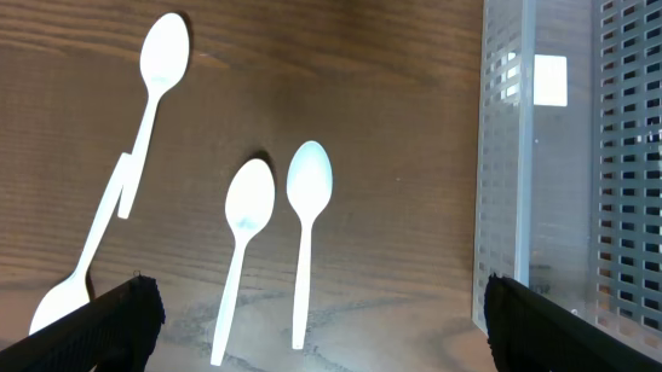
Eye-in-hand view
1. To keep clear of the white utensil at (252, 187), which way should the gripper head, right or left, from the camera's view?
Right
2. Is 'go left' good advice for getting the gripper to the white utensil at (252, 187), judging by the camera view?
Yes
